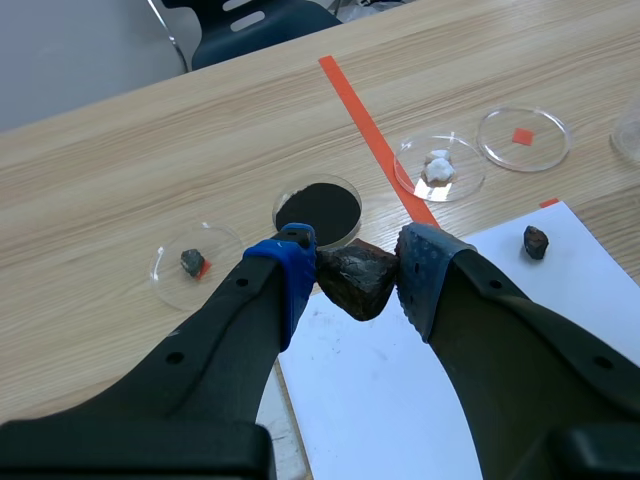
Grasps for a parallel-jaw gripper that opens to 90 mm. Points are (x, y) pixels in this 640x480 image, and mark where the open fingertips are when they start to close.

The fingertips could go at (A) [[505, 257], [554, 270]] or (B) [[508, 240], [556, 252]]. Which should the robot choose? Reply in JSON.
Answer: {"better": "B", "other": "slips"}

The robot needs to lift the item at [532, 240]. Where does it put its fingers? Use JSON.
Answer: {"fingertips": [[508, 243], [556, 247]]}

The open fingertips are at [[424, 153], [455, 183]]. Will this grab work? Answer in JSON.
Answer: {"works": true}

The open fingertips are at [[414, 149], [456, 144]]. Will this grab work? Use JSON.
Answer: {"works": false, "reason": "misses"}

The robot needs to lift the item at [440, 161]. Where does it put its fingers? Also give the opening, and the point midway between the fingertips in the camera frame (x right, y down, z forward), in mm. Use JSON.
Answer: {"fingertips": [[413, 170], [461, 166]], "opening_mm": 48, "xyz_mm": [116, -80, 400]}

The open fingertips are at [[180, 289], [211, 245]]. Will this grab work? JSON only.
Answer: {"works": true}

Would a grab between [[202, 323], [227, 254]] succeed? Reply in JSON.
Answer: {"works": false, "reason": "misses"}

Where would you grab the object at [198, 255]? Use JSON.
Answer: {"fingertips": [[178, 280], [214, 252]]}

